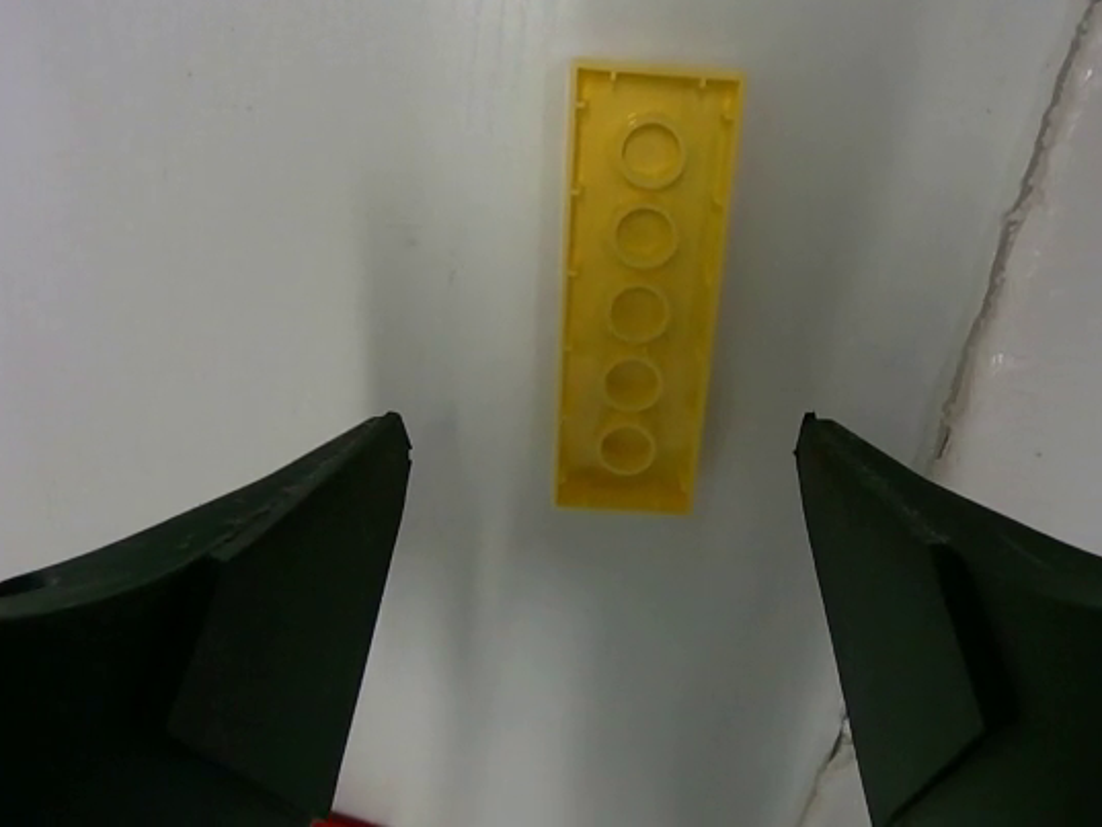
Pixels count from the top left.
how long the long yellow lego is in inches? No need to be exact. 4 inches
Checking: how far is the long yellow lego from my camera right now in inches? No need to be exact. 6 inches
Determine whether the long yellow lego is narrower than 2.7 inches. Yes
